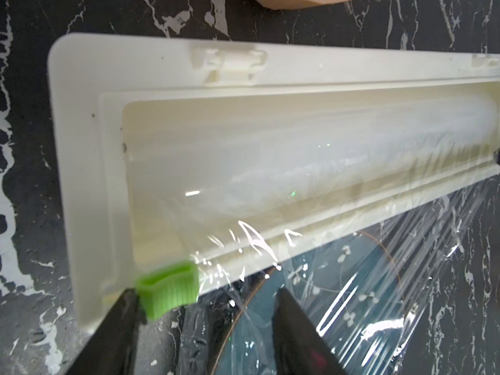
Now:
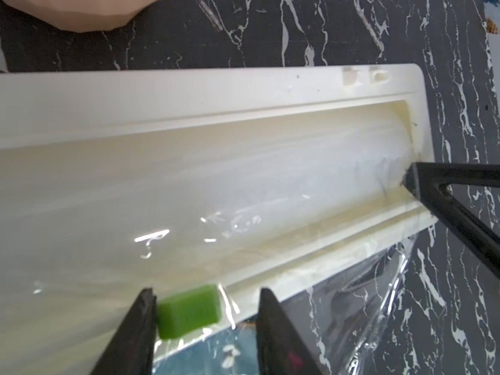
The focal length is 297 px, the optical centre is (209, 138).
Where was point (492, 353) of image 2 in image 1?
[488, 294]
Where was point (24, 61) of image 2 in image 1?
[237, 28]
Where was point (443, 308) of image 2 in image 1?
[462, 254]
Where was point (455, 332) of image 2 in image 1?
[466, 273]
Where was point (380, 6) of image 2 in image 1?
[457, 2]
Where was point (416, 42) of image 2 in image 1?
[477, 36]
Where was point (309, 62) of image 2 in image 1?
[403, 46]
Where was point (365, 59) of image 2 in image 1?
[441, 48]
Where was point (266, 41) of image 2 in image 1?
[378, 26]
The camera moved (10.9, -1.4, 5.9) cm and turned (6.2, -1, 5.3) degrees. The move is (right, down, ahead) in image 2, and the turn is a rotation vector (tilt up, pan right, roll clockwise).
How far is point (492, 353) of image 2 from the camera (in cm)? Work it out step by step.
In image 1: (488, 294)
Lens distortion: small, but non-square pixels can throw off triangulation
Estimated depth ≈ 35.0 cm
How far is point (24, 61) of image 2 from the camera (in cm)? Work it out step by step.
In image 1: (237, 28)
Lens distortion: small, but non-square pixels can throw off triangulation
Estimated depth ≈ 14.8 cm
